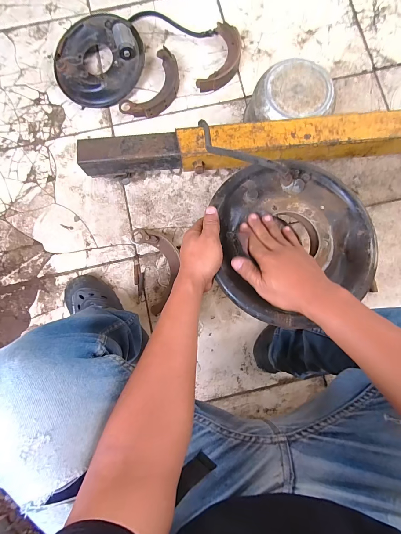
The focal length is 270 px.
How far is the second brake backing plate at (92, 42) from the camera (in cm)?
77.4
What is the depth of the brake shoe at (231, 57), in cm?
78.4
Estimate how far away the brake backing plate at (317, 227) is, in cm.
41.4
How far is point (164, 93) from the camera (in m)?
0.765
